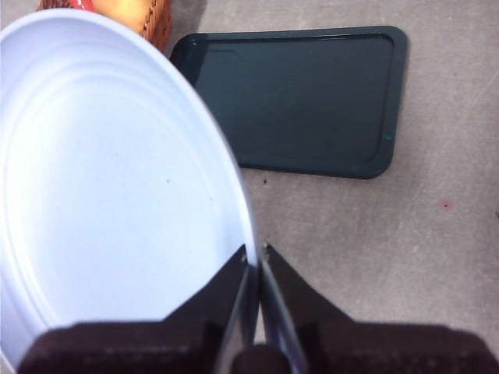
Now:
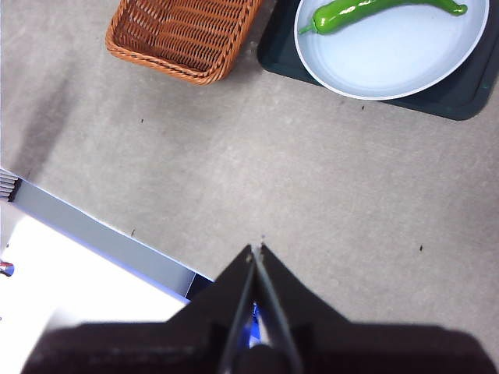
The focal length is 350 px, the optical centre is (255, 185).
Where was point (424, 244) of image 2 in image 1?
hidden
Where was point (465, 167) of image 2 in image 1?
[388, 232]
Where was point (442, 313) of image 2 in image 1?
out of view
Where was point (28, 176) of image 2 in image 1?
out of view
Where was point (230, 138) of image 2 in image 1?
hidden
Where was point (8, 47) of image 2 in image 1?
out of view
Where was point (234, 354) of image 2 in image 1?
on the gripper
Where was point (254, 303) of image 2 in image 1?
on the gripper
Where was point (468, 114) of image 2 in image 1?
[377, 170]
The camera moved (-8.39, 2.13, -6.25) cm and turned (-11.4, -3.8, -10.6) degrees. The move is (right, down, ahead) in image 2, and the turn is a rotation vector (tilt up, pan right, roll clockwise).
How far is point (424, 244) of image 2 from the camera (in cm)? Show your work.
In image 1: hidden, so can't triangulate
Depth by eye ≈ 35.6 cm
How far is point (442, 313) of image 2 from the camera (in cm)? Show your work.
In image 1: out of view, so can't triangulate
Depth by eye ≈ 33.9 cm
